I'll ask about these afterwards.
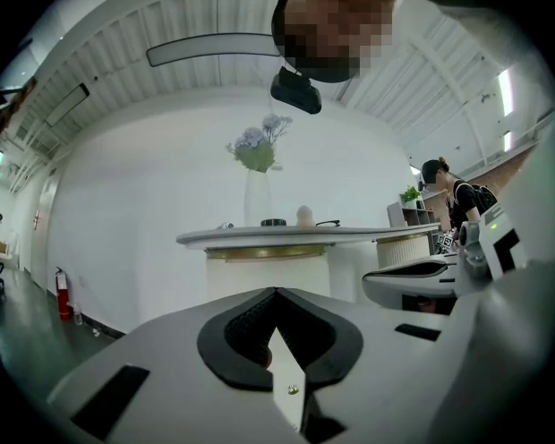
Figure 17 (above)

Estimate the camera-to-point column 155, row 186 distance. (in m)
0.749 m, roughly.
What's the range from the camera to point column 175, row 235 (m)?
Roughly 0.716 m from the viewpoint.
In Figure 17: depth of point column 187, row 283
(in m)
0.673 m, roughly.
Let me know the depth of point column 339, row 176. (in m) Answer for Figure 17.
I'd say 1.033 m.
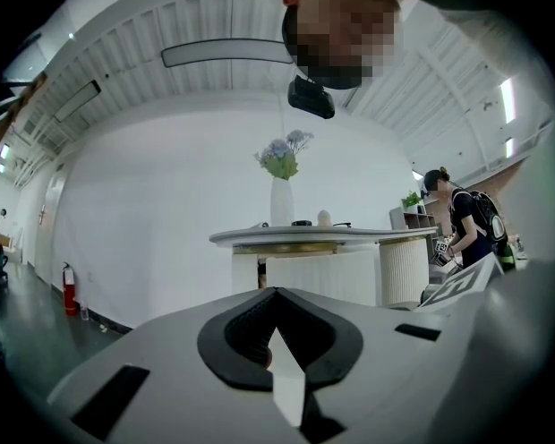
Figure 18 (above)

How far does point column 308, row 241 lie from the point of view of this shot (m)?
Roughly 0.332 m from the viewpoint.
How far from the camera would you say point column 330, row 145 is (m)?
It's about 1.179 m away.
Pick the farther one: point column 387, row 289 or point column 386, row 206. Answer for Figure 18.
Point column 386, row 206 is further.
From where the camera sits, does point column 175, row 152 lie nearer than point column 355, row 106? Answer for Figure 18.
yes
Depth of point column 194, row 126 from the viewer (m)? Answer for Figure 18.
I'd say 0.979 m.
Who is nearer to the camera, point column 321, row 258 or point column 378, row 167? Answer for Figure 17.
Point column 321, row 258.
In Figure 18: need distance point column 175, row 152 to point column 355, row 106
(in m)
Around 2.158 m.
